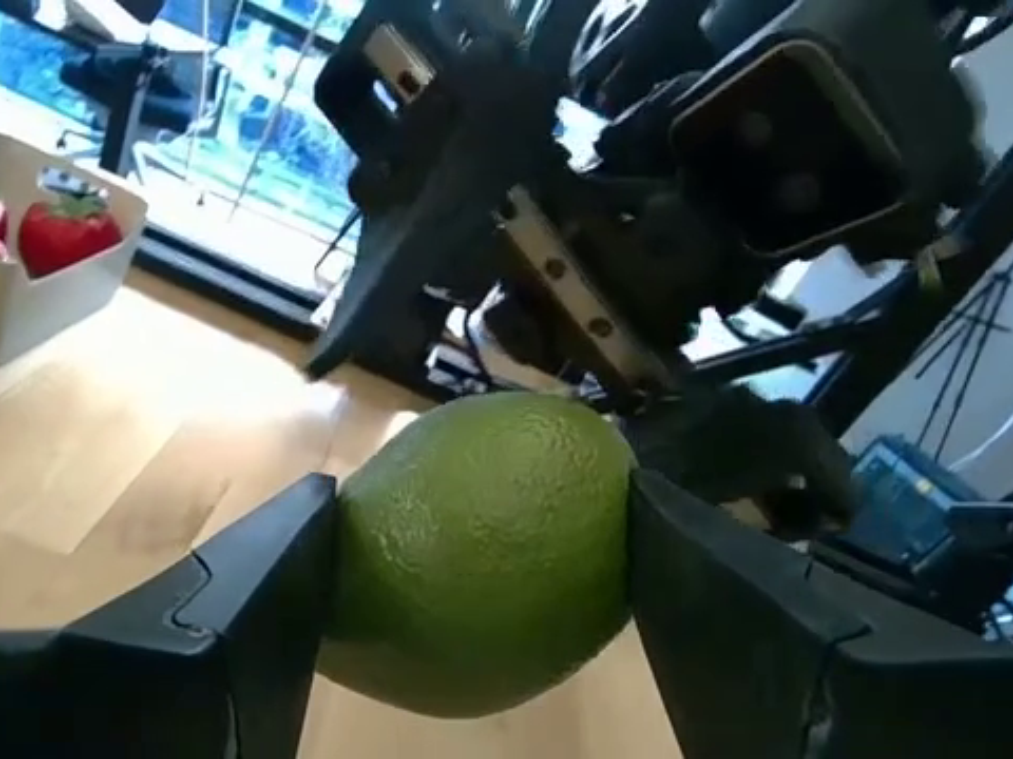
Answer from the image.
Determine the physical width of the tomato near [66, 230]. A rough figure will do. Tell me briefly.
My estimate is 7 cm.

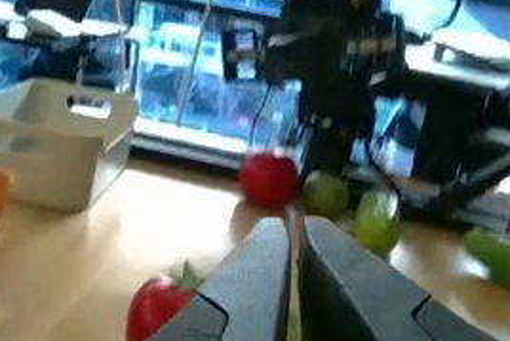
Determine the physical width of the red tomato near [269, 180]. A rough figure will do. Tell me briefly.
My estimate is 7 cm.

